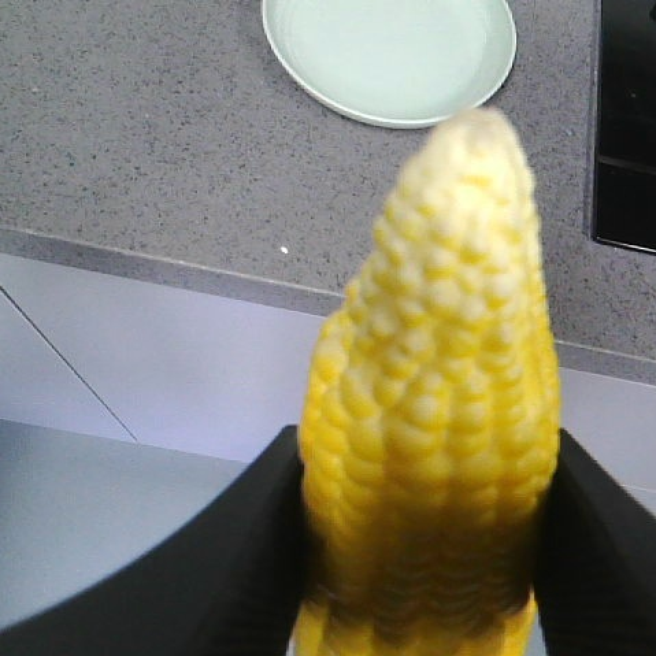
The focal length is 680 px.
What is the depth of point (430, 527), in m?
0.095
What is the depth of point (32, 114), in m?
0.469
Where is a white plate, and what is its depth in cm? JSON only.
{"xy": [389, 62], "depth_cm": 53.8}
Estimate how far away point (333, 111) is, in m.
0.514
